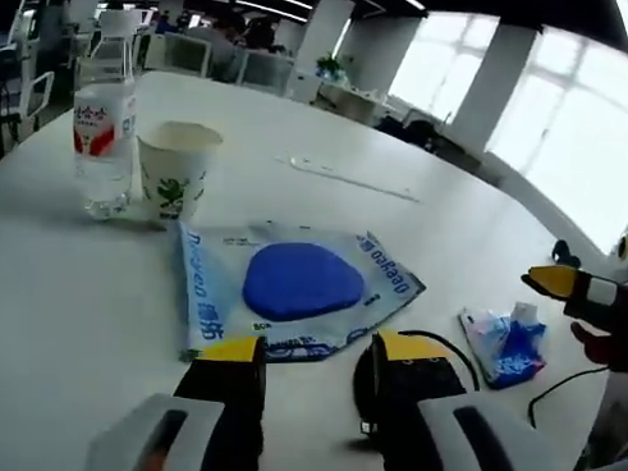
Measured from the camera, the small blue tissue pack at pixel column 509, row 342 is 22 centimeters away.
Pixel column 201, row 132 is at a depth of 22 centimeters.
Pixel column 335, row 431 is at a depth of 14 centimeters.
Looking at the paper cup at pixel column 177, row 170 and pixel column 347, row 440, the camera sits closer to pixel column 347, row 440.
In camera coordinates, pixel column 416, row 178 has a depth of 67 centimeters.
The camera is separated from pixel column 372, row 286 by 25 centimeters.
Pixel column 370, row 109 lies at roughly 310 centimeters from the camera.
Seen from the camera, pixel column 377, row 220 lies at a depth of 39 centimeters.
